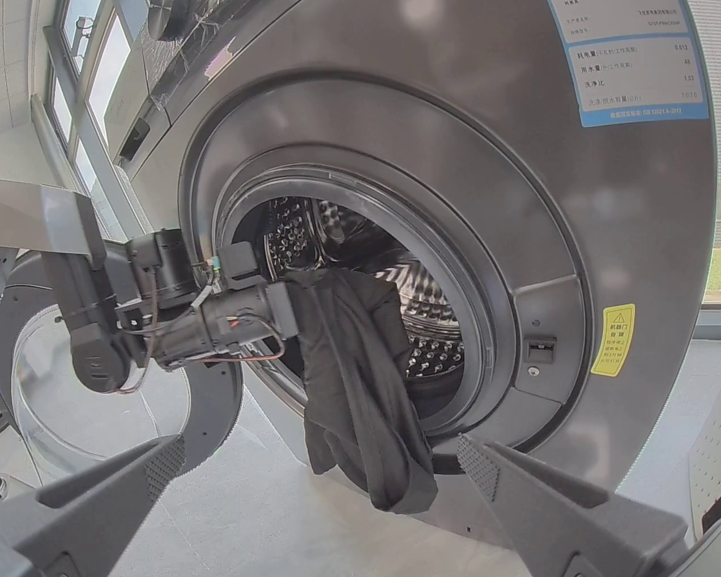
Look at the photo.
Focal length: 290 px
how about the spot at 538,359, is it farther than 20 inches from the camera no
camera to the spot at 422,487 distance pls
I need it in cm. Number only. 29
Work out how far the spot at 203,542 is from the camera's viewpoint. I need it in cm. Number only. 50
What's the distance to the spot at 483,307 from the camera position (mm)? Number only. 197
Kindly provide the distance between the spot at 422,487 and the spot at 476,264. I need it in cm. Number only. 25
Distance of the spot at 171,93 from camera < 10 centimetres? no
